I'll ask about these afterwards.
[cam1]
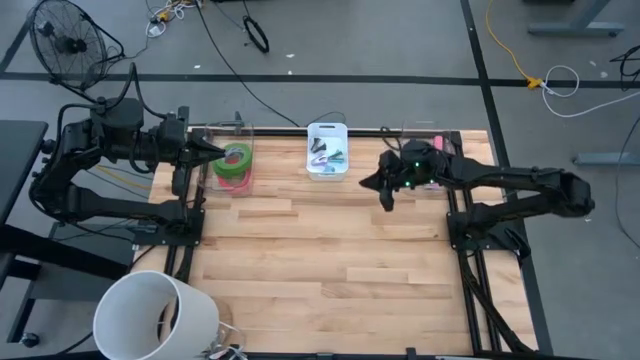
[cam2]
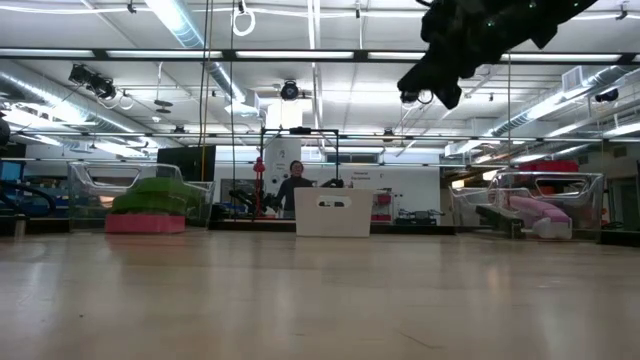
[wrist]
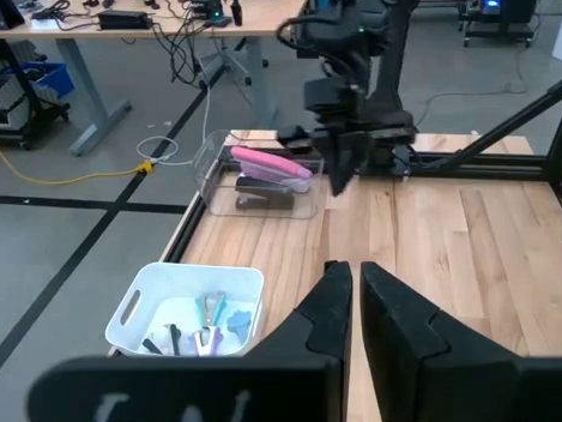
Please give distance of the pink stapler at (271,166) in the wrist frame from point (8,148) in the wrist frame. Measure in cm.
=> Somewhere around 286 centimeters.
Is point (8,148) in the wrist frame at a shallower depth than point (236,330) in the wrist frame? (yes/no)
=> no
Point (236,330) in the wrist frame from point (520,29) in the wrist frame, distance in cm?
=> I'd say 428 centimeters.
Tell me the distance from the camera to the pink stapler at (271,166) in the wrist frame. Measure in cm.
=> Close to 82 centimeters.
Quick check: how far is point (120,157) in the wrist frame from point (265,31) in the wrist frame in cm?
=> ~136 centimeters
